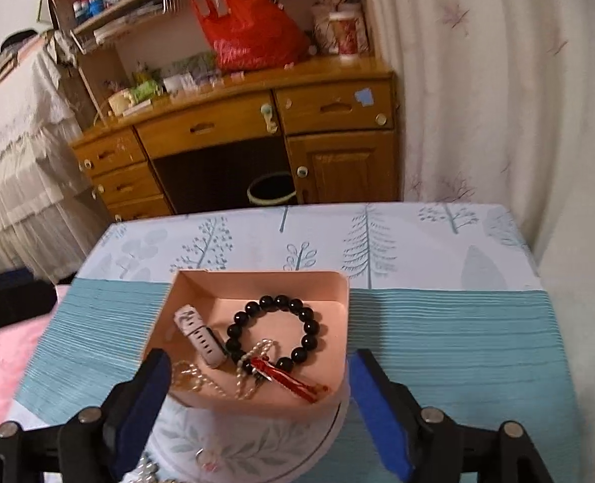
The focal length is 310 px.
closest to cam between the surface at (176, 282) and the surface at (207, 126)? In this photo, of the surface at (176, 282) and the surface at (207, 126), the one closer to the camera is the surface at (176, 282).
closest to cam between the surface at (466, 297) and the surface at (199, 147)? In this photo, of the surface at (466, 297) and the surface at (199, 147), the one closer to the camera is the surface at (466, 297).
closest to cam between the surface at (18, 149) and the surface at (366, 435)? In this photo, of the surface at (18, 149) and the surface at (366, 435), the one closer to the camera is the surface at (366, 435).
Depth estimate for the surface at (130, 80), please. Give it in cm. The camera sees the surface at (130, 80) at a depth of 120.1 cm.
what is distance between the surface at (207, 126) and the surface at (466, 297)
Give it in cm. The Euclidean distance from the surface at (207, 126) to the surface at (466, 297) measures 87.1 cm.
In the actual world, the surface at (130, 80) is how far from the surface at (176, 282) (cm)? The estimated distance from the surface at (176, 282) to the surface at (130, 80) is 141.1 cm.
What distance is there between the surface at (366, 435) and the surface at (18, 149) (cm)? The distance of the surface at (366, 435) from the surface at (18, 149) is about 158.0 cm.
